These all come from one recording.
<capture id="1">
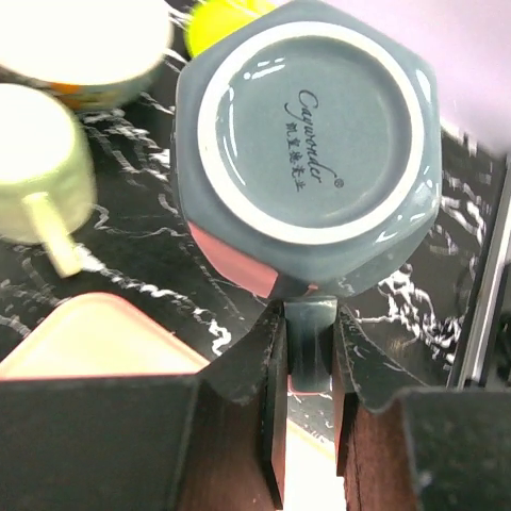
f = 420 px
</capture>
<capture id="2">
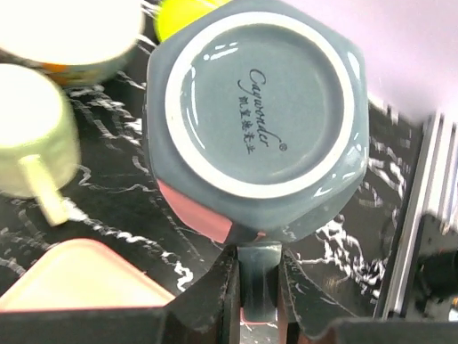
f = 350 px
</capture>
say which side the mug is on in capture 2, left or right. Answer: left
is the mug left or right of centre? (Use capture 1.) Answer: left
